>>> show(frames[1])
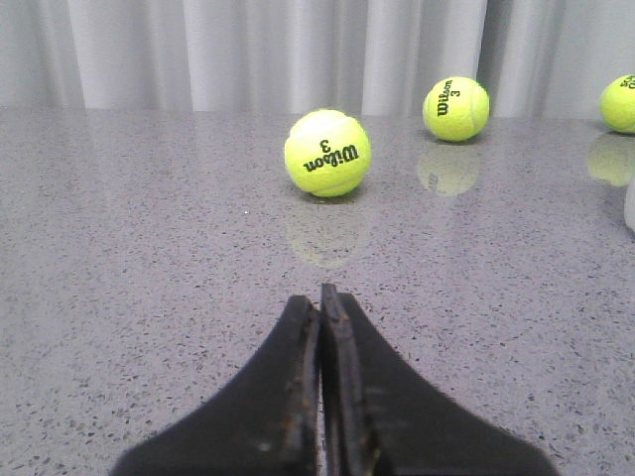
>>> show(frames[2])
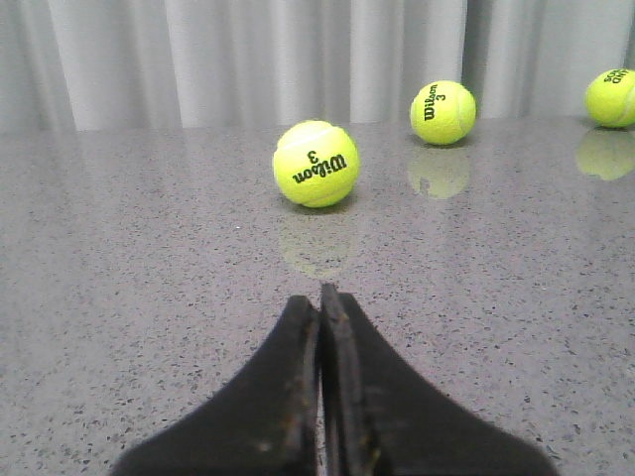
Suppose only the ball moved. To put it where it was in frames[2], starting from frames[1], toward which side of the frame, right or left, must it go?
right
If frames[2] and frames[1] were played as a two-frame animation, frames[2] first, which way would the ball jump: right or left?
left
